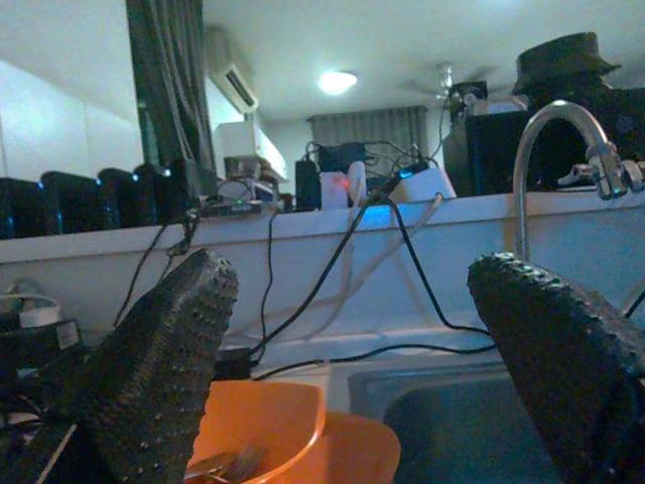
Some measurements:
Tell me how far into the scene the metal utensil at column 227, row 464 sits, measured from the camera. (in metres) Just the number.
0.352
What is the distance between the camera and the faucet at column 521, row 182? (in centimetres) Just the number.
55.1
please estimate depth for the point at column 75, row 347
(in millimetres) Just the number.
611
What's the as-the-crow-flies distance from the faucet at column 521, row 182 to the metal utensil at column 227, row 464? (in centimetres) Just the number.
48.9
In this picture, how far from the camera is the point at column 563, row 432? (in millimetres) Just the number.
69
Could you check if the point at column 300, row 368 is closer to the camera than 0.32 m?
no
